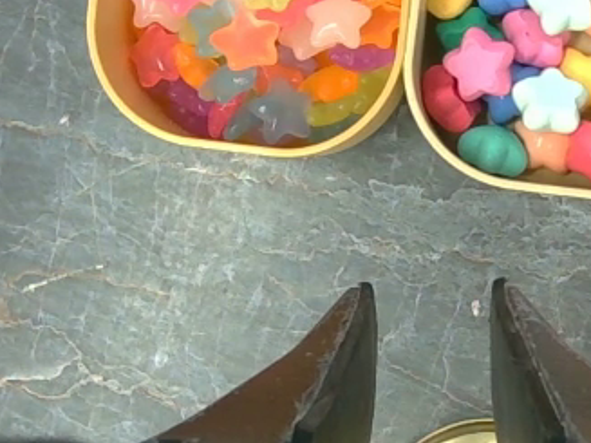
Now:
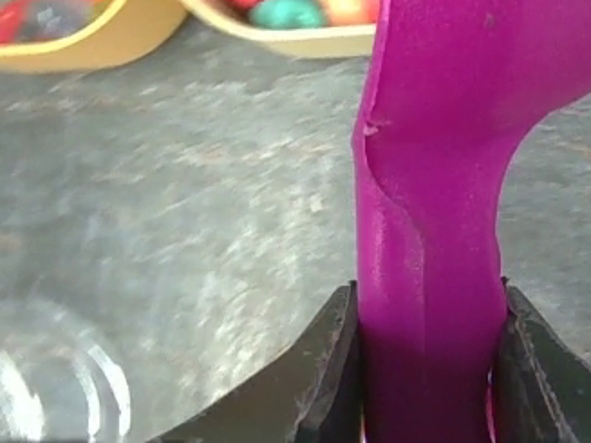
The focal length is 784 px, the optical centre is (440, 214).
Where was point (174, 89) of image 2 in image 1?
[355, 181]
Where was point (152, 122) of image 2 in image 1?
[330, 208]
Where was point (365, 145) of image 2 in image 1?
moved
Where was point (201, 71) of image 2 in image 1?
[384, 169]
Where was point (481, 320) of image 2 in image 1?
moved
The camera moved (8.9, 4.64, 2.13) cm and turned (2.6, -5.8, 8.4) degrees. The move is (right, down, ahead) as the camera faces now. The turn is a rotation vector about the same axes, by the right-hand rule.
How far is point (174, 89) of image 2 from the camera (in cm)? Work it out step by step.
Same point in image 1: (355, 181)
Lens distortion: small
Corrected for the turn = (355, 181) rotated by (-2.6, 5.8, -8.4) degrees = (433, 223)
Parallax in x = 433 - 174 = 259 px
Pixels from centre = 433 - 440 = -7 px
Depth = (focal length * move right - pixels from centre * move ahead) / parallax = (784 * 8.9 - (-7) * 2.13) / 259 = (6977.6 - (-14.91)) / 259 = 6992.51 / 259 = 27.0 cm
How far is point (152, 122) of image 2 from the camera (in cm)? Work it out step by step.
Same point in image 1: (330, 208)
Lens distortion: small
Corrected for the turn = (330, 208) rotated by (-2.6, 5.8, -8.4) degrees = (413, 254)
Parallax in x = 413 - 152 = 261 px
Pixels from centre = 413 - 440 = -27 px
Depth = (focal length * move right - pixels from centre * move ahead) / parallax = (784 * 8.9 - (-27) * 2.13) / 261 = (6977.6 - (-57.51)) / 261 = 7035.11 / 261 = 27.0 cm
